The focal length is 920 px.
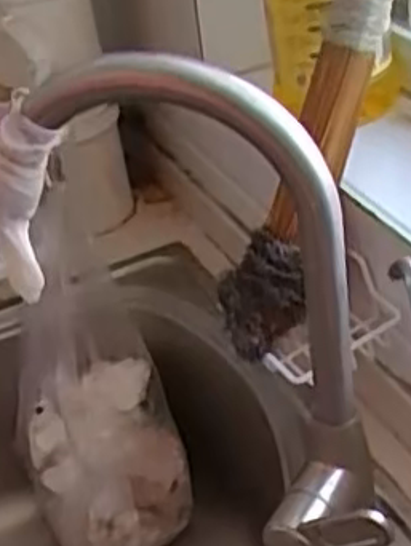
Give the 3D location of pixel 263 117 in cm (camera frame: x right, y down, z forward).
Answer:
(2.8, -7.6, 44.8)

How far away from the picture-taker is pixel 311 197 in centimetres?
47.5

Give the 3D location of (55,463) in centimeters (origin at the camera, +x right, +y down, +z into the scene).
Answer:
(-13.9, 17.8, 86.8)

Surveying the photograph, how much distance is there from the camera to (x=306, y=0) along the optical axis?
2.244 ft

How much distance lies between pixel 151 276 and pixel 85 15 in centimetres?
26.3

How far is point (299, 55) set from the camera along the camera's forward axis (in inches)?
28.28

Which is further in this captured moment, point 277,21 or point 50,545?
point 50,545

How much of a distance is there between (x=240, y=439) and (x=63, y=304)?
21.5cm

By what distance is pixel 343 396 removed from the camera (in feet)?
1.790

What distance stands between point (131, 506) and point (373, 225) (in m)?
0.340

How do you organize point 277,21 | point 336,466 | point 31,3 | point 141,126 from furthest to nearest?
point 141,126 > point 31,3 > point 277,21 > point 336,466

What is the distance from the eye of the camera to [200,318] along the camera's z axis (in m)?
0.858

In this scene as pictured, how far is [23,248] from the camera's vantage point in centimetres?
53.8

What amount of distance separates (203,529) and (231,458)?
7.2cm

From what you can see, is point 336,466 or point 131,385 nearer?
point 336,466

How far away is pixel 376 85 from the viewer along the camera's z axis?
2.516 ft

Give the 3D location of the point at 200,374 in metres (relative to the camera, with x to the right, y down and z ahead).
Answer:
(-0.004, 0.098, 0.887)

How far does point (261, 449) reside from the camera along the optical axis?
882mm

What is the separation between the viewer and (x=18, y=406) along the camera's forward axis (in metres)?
0.939

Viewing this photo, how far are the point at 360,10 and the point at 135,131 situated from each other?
42.7 centimetres

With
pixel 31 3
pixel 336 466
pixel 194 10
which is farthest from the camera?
pixel 194 10

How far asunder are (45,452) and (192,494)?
0.165m

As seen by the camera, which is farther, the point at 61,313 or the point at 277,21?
the point at 61,313
